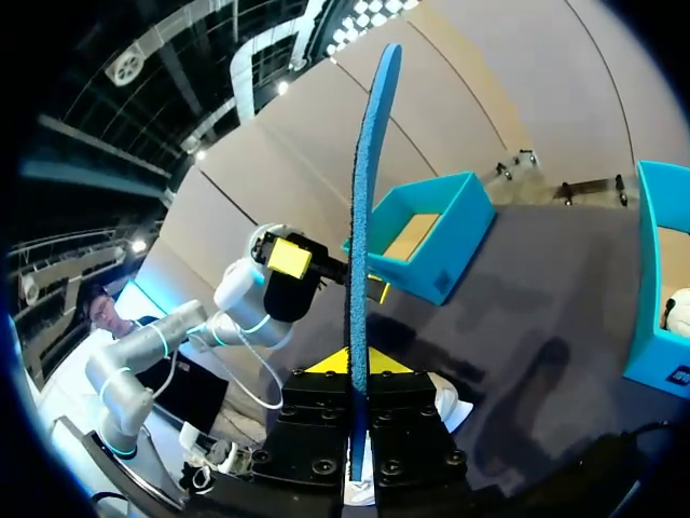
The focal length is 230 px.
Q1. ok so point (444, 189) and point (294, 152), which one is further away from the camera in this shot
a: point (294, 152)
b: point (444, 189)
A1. a

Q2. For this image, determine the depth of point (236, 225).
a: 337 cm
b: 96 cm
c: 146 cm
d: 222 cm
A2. c

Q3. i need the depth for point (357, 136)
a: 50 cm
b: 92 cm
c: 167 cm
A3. c

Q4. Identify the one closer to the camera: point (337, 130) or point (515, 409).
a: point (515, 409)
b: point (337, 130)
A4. a

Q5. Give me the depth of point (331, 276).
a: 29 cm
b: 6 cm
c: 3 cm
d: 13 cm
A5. a

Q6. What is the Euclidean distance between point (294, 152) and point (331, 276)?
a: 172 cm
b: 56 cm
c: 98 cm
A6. a

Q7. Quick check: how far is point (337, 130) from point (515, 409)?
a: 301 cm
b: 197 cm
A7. b

